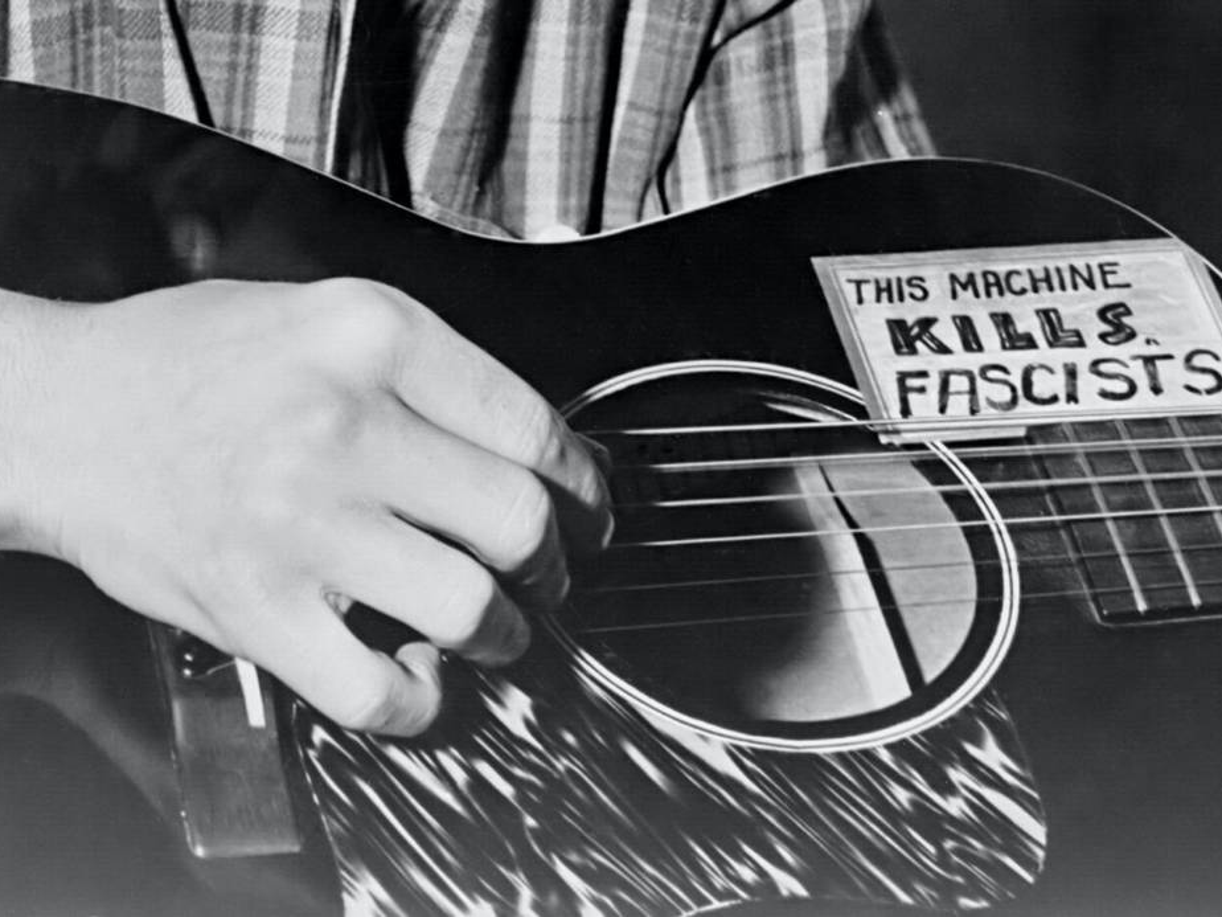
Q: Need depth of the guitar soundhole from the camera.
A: 517 mm.
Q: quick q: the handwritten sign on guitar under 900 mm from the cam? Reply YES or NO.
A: YES.
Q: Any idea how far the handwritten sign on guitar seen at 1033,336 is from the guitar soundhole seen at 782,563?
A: 109 mm.
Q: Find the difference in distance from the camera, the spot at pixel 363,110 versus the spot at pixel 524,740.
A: 103 mm.
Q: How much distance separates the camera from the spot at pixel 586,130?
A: 628 mm.
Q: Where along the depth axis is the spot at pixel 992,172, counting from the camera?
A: 605 mm.
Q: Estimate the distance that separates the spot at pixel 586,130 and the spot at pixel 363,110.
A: 78 mm.
